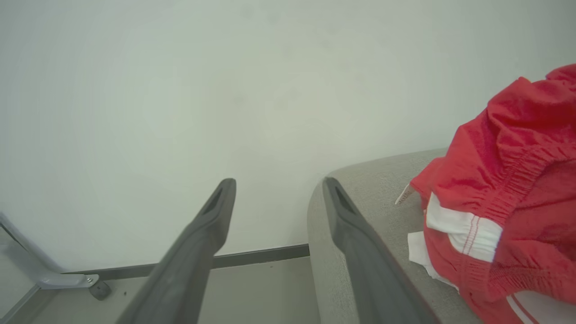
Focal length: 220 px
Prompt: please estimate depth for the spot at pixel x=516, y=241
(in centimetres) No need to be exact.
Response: 14

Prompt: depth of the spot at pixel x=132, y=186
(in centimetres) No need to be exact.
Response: 54

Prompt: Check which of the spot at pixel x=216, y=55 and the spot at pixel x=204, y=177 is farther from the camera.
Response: spot at pixel x=204, y=177

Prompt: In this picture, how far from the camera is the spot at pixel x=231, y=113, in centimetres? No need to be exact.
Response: 46

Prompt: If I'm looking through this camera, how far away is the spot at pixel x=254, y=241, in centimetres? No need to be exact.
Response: 65

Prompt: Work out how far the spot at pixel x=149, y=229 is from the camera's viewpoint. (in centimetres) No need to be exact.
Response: 62

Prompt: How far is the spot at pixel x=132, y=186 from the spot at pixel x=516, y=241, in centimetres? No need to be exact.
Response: 68

